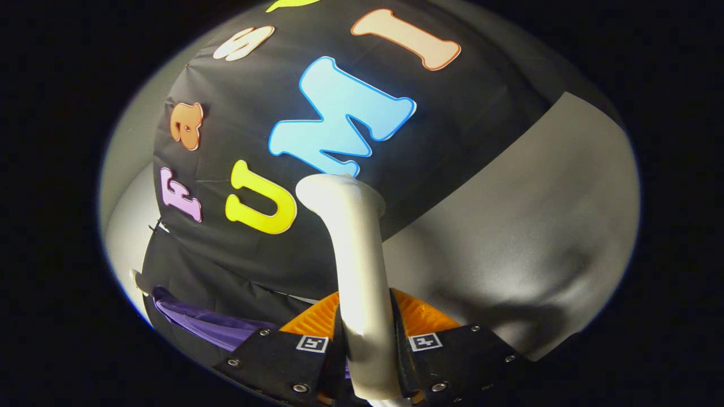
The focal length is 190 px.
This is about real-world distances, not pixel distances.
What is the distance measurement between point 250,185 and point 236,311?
86.3 centimetres

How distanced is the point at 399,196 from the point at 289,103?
46.4cm

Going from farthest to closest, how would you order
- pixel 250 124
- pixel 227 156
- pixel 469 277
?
pixel 227 156 > pixel 250 124 > pixel 469 277

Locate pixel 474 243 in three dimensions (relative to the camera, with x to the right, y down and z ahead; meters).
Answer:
(0.108, 0.039, 0.164)

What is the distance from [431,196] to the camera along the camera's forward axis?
584 mm

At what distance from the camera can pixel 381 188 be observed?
0.567 meters

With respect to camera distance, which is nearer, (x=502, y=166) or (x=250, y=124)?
(x=502, y=166)

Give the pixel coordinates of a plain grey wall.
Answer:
(537,226)

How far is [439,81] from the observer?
0.332 metres

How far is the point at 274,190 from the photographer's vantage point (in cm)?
57.4

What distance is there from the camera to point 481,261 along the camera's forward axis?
15.0 cm

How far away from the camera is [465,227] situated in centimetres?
18.3

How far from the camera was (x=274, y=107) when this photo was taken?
380 mm

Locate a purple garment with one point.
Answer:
(212, 328)

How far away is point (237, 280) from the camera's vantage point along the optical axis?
31.18 inches

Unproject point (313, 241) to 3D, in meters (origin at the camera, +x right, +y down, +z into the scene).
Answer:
(-0.226, 0.142, 0.722)

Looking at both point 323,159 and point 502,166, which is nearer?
point 502,166

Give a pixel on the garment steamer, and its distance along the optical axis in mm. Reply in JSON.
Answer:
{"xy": [356, 265], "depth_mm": 104}

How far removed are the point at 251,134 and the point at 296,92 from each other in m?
0.198

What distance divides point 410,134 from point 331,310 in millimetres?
484
